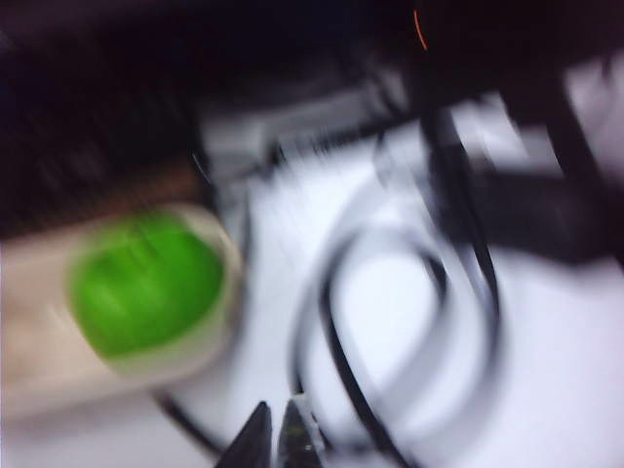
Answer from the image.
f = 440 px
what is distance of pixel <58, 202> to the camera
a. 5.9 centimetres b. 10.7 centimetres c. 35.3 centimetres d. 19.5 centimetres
c. 35.3 centimetres
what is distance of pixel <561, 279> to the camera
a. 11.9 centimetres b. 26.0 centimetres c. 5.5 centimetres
b. 26.0 centimetres
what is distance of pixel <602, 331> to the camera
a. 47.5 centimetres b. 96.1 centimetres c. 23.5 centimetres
c. 23.5 centimetres
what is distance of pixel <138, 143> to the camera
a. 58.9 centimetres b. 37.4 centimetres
b. 37.4 centimetres
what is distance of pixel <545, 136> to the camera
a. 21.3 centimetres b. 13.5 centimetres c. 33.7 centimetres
c. 33.7 centimetres
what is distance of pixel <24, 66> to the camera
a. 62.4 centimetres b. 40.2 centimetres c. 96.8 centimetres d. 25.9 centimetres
b. 40.2 centimetres
